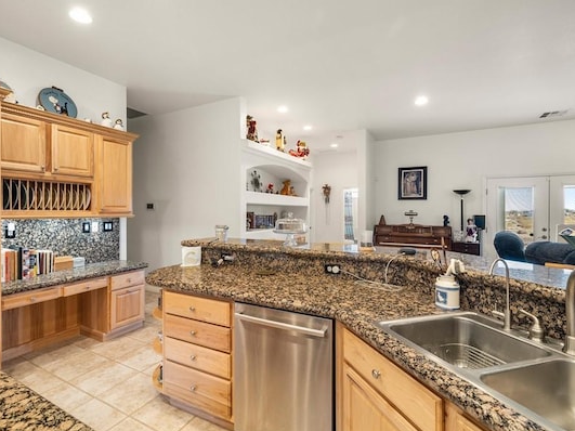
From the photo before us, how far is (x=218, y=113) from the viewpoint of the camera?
13.6 feet

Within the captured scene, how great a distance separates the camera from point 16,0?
2105mm

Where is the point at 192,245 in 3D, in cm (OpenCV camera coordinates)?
(-82, 25, 254)

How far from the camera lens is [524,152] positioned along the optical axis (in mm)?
5741

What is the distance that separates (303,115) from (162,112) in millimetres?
2222

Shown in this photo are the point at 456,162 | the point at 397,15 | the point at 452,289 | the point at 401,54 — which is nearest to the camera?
the point at 452,289

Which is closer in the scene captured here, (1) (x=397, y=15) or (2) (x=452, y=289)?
(2) (x=452, y=289)

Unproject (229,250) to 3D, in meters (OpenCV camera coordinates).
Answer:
(-0.49, 0.29, 2.49)

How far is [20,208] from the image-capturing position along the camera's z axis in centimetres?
260

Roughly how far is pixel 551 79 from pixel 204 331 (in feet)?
15.3

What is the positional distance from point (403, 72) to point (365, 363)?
3.24 m

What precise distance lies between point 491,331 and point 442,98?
12.5ft

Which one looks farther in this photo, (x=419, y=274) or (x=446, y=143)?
(x=446, y=143)

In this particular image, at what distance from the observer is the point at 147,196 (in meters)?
4.71

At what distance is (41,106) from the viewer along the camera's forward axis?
8.95 feet

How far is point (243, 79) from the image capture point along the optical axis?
3523mm

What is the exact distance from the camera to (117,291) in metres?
3.11

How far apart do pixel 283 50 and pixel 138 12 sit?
1.30 metres

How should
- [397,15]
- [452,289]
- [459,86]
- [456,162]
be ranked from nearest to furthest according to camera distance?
[452,289]
[397,15]
[459,86]
[456,162]

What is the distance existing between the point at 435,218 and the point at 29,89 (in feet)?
22.1

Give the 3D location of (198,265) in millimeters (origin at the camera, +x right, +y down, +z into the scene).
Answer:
(-733, 412, 2432)

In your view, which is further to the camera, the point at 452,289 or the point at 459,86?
the point at 459,86

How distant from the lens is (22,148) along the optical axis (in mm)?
2485
